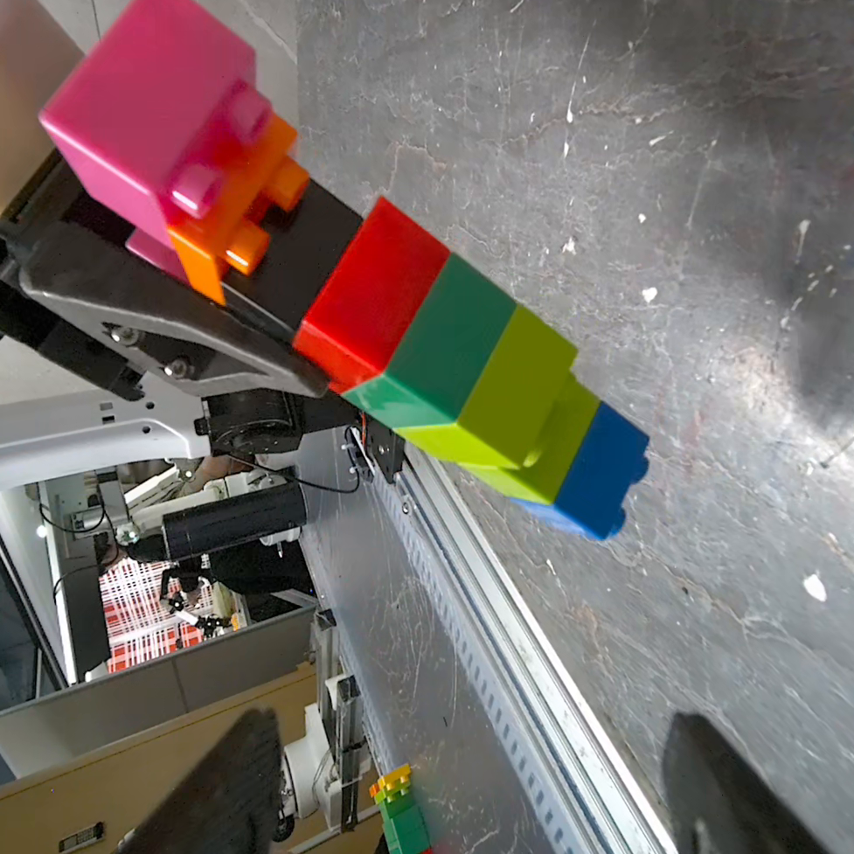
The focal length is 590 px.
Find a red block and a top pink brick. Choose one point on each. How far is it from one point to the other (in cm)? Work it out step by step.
Red block: pixel (356, 322), depth: about 12.6 cm
Top pink brick: pixel (146, 119), depth: about 10.9 cm
Gap across the image: about 4.8 cm
Depth gap = 12.6 - 10.9 = 1.7 cm
Total distance = sqrt(gap across the image^2 + depth gap^2) = sqrt(4.8^2 + 1.7^2) = 5.1 cm
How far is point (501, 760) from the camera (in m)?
0.45
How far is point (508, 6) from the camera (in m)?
0.28
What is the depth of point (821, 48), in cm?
16.4
